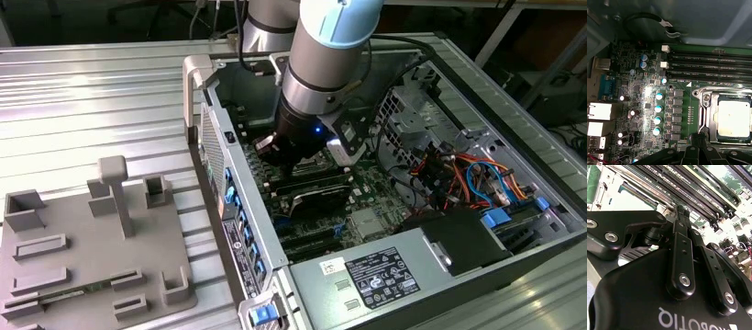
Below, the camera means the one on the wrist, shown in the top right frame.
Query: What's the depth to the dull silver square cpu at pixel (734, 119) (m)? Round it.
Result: approximately 0.16 meters
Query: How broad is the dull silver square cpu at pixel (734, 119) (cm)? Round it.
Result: approximately 4 centimeters
